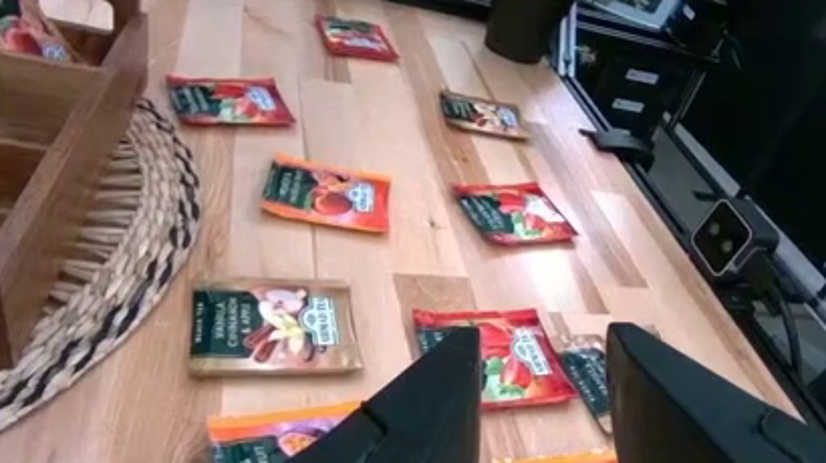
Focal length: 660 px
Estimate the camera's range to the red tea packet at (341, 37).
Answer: 58.7 centimeters
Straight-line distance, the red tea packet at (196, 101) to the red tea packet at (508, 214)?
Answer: 22.3 centimeters
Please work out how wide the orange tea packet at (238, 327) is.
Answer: 7.2 centimeters
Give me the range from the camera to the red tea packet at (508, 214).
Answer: 44.9 centimeters
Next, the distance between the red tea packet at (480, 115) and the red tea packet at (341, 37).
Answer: 15.1 centimeters
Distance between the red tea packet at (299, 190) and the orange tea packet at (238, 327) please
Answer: 11.8 centimeters
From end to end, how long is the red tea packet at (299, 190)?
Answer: 7.3 centimeters
